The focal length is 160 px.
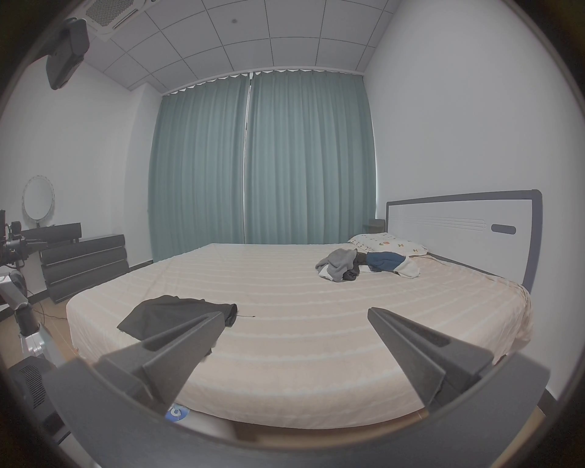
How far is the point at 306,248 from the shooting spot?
57.13 inches

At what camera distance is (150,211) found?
1.916m

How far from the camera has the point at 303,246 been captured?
155.3 centimetres

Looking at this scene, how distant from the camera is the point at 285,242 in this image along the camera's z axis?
6.341 feet

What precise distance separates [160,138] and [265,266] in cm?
273.2

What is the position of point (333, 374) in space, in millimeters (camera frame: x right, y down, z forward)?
(80, 272, 240)

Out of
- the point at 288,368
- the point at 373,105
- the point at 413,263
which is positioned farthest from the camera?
the point at 373,105

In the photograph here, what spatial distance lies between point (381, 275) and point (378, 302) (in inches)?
11.41

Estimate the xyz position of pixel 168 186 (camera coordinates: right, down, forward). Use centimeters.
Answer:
(-181.3, -70.7, 187.3)

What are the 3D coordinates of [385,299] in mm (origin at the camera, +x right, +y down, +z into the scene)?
(338, 235, 501)

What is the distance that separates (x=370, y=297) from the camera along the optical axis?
53.0 cm

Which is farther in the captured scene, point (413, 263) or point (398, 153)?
point (398, 153)

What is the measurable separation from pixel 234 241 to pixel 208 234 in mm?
385

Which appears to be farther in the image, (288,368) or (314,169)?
(314,169)

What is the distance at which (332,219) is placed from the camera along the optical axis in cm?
190.0

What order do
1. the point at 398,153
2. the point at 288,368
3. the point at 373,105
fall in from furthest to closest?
the point at 373,105 > the point at 398,153 > the point at 288,368

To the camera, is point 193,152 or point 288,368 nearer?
point 288,368

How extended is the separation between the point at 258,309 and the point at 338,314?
0.840 feet

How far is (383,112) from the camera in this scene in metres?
1.422

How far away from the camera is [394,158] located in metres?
1.389

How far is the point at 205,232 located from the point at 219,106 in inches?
70.86

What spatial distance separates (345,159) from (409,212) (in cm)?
102.8

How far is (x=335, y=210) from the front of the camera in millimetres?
1887
